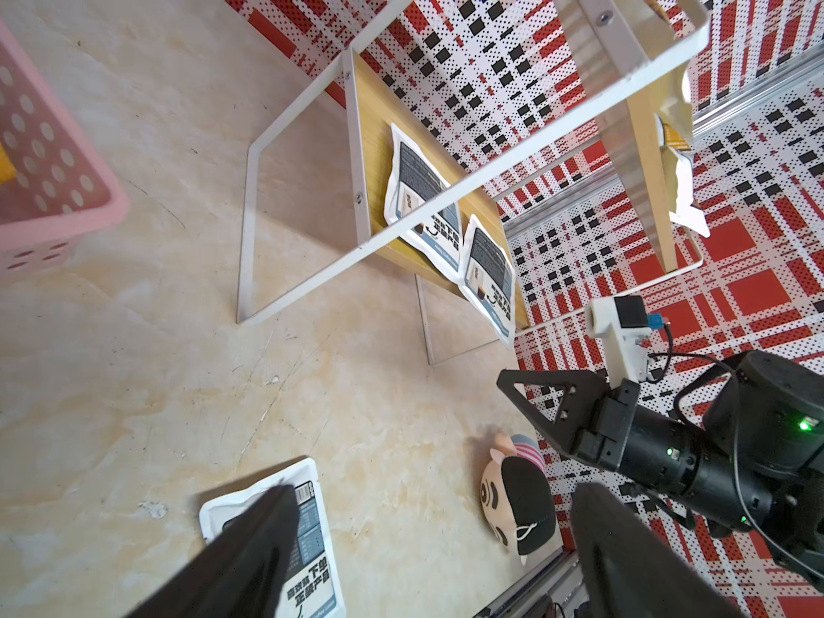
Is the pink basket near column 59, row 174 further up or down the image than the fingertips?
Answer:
Up.
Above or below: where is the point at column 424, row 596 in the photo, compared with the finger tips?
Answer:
Below.
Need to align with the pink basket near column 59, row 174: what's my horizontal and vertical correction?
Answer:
Left by 0.214 m, up by 0.061 m.
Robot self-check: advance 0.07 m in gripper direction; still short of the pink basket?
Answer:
Yes.
